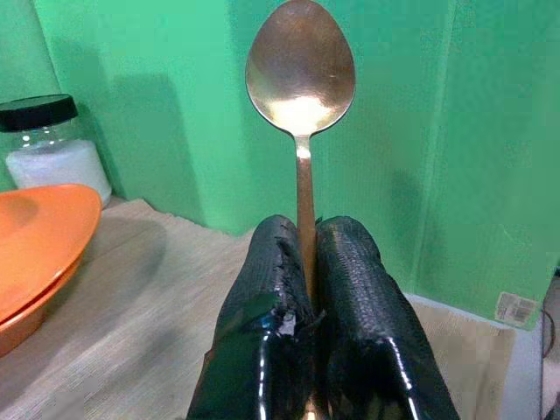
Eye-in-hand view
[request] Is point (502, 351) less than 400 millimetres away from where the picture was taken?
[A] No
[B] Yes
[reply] [B] Yes
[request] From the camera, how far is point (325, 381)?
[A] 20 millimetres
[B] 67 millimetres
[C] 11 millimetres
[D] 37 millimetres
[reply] [B] 67 millimetres
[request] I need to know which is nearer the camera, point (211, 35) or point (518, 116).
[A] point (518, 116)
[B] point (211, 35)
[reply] [A] point (518, 116)
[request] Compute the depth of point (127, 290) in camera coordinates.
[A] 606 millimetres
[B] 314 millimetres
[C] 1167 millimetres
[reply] [B] 314 millimetres
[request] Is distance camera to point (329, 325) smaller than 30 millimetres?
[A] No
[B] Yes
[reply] [A] No
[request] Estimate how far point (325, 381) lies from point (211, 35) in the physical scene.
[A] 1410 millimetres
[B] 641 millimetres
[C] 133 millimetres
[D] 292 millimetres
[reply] [D] 292 millimetres
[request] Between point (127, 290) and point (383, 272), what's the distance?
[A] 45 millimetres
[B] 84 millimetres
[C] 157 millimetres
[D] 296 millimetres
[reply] [D] 296 millimetres
